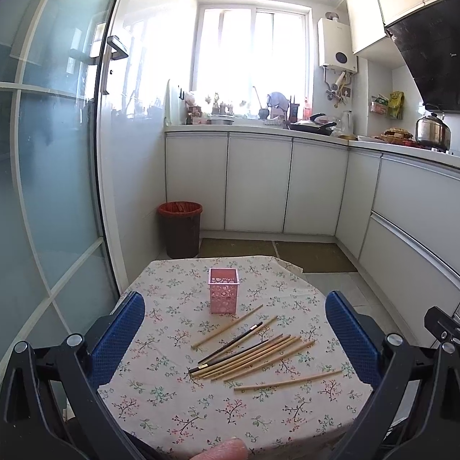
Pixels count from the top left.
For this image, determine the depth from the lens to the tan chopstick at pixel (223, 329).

20.0 inches.

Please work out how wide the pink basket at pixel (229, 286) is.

2.6 inches.

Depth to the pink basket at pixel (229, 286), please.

20.8 inches.

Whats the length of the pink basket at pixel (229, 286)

4.8 inches.

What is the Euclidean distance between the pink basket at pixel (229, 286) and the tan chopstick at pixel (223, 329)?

4.3 inches.

